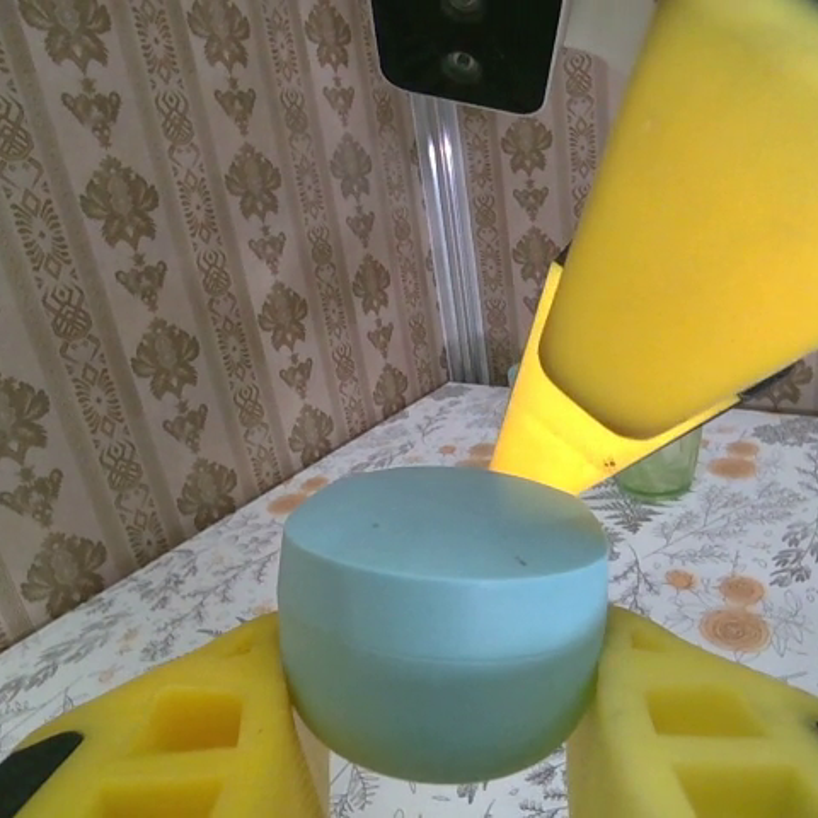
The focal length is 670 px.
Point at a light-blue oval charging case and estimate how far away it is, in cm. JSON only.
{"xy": [445, 622], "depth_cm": 6.1}
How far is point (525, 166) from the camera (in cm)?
79.9
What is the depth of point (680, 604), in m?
0.430
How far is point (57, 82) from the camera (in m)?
0.497
